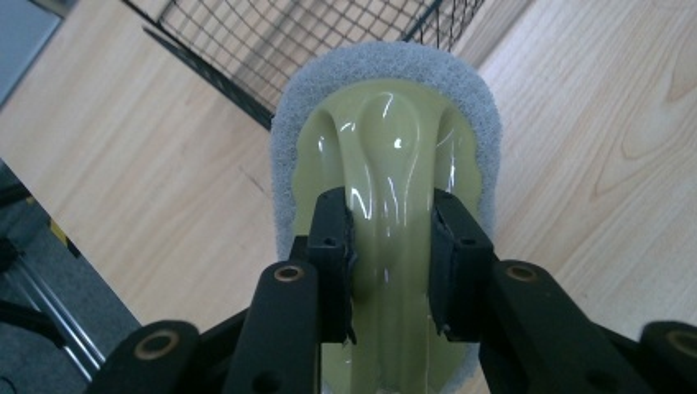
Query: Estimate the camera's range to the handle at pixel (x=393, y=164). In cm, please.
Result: 8.8 cm
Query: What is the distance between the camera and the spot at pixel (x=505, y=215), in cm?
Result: 22.7 cm
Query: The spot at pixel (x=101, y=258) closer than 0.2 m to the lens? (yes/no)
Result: no
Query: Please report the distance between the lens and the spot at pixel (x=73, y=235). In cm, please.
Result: 32.1 cm
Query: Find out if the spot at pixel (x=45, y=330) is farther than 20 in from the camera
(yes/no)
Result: yes
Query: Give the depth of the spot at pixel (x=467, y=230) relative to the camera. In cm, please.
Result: 7.9 cm
